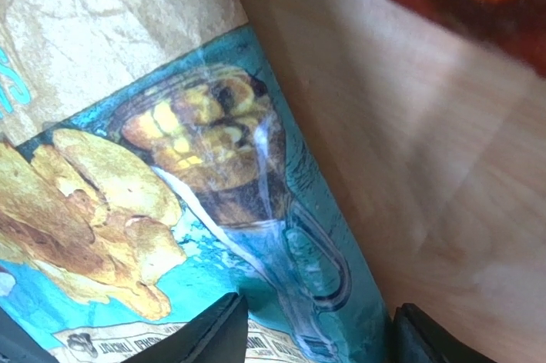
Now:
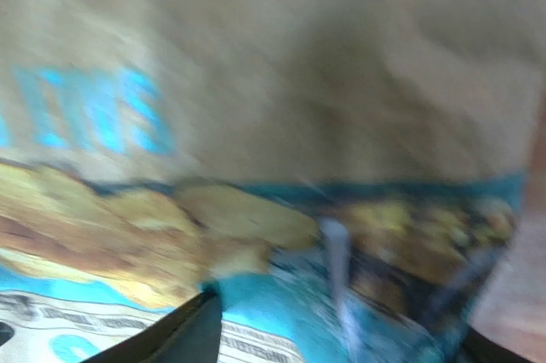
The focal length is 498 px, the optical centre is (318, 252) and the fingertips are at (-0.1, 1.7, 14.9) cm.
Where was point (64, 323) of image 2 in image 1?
[116, 356]
